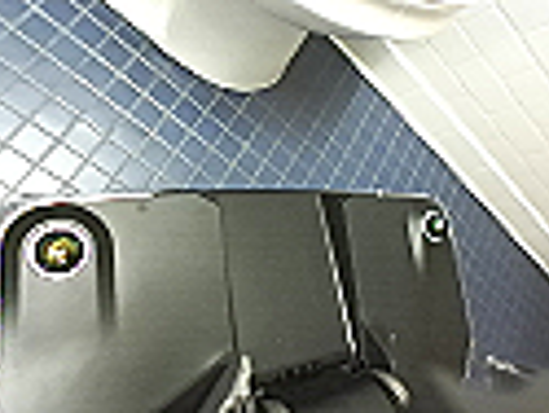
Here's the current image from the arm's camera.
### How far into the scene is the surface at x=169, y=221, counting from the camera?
478 mm

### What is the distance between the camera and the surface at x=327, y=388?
478 mm

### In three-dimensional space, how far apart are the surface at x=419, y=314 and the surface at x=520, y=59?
581 mm

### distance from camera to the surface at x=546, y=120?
879 mm

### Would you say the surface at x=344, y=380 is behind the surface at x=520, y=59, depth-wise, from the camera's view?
Nope

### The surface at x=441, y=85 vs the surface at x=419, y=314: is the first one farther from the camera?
Yep

